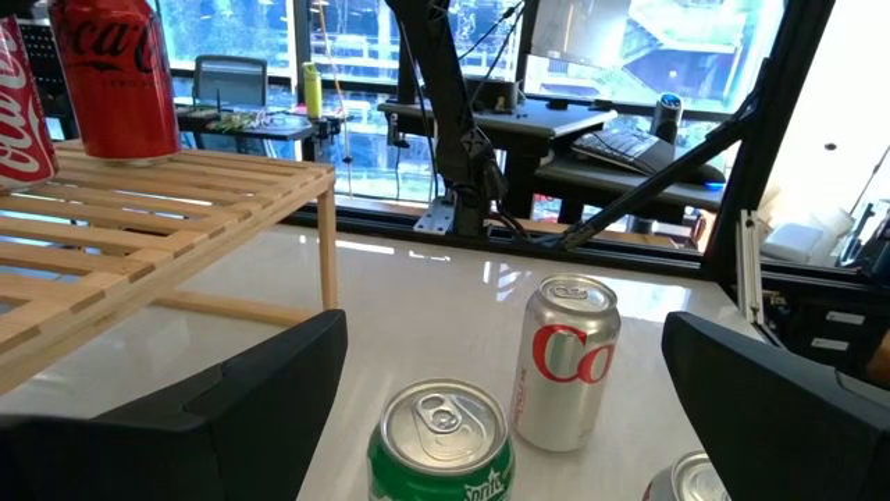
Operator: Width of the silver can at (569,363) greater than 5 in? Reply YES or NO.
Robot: NO.
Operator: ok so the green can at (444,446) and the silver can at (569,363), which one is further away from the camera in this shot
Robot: The silver can.
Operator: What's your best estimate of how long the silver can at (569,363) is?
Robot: Roughly 5.2 in.
